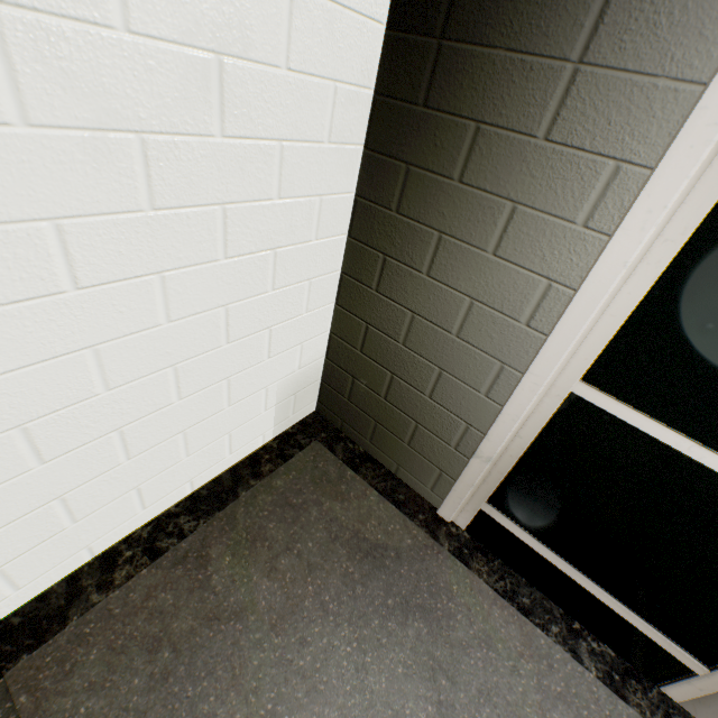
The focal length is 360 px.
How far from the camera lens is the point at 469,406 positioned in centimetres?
147

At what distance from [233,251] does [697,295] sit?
140 cm

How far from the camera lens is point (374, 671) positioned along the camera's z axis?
127cm

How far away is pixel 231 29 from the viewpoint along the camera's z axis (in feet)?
2.68

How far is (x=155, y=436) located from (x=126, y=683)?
756mm

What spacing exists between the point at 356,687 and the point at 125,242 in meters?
1.56

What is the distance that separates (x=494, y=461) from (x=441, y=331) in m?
0.64

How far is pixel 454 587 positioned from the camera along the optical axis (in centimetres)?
155

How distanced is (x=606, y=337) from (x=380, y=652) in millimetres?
1381

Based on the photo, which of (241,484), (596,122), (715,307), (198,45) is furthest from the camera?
(241,484)

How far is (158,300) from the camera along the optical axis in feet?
3.36

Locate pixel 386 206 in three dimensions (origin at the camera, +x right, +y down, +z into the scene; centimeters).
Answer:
(10, -58, 137)

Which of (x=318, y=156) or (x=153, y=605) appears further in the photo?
(x=153, y=605)

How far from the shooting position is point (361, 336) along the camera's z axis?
1707mm

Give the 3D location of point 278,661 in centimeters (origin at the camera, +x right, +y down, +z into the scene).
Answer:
(-28, 105, 124)

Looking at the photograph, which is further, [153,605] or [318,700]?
[153,605]

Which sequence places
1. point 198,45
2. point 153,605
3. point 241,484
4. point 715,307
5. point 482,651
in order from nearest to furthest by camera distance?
point 198,45 → point 715,307 → point 153,605 → point 482,651 → point 241,484

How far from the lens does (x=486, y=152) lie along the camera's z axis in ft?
3.57

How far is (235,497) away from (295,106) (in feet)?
5.11

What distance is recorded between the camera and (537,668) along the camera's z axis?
4.52 ft

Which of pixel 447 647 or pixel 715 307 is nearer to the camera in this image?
pixel 715 307

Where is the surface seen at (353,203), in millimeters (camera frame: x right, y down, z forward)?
(-20, -630, 1455)

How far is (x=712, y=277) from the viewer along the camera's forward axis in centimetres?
102
